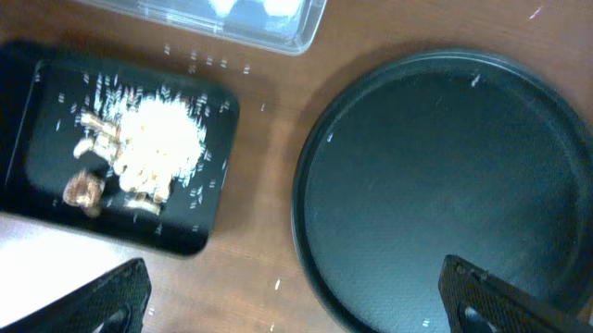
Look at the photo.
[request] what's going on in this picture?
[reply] a view down onto a brown surface with a black rectangular tray holding pale bits and a brownish lump, a big round black dish beside it, part of a clear container at the top, and dark gripper tips at the bottom corners.
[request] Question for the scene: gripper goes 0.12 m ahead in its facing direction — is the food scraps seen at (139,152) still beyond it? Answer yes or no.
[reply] Yes.
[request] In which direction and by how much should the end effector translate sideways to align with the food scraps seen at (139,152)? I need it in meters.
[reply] 0.186 left
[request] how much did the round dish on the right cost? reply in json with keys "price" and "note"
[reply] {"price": null, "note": "can't tell what it cost from a photo"}
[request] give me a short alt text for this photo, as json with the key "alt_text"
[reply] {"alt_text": "overhead view of a black tray with pale scraps next to an empty round black dish on a brown surface"}
